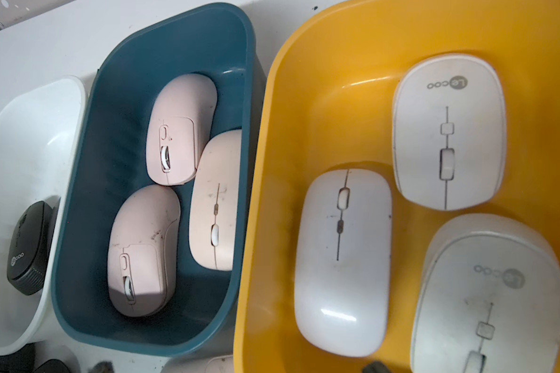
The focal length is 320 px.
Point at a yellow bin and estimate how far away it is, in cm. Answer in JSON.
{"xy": [528, 16], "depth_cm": 16.8}
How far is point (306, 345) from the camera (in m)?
0.21
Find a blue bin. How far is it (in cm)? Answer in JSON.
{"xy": [201, 41], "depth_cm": 27.9}
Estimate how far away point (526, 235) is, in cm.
15.8
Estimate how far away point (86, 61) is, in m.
0.44
